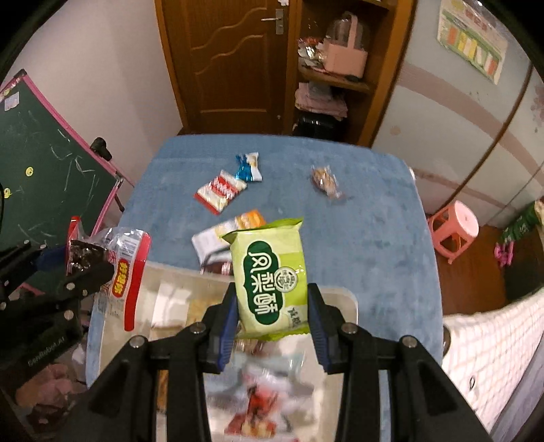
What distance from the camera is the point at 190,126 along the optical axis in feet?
4.92

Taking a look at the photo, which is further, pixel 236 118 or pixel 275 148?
pixel 236 118

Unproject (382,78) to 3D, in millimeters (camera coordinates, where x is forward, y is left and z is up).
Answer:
(516, -400, 569)

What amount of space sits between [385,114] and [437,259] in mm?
971

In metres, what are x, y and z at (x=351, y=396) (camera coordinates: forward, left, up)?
(0.041, -0.022, -0.045)

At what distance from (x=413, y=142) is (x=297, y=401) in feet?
3.48

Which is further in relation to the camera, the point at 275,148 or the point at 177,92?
the point at 177,92

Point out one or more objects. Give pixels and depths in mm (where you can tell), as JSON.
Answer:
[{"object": "pink stool", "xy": [454, 226]}, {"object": "green packet", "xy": [272, 275], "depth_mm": 109}]

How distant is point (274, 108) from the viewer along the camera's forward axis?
1345mm

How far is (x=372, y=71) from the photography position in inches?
22.26

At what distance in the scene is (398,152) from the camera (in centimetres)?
82.4

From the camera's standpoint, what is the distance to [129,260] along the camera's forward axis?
0.13 meters

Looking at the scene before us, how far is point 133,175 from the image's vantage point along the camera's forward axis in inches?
40.79

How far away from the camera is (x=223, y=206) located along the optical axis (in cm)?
36.8

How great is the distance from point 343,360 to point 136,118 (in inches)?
55.32

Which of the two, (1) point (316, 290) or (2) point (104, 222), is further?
(2) point (104, 222)

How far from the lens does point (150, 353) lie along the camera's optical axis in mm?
61

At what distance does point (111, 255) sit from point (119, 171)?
0.67 m
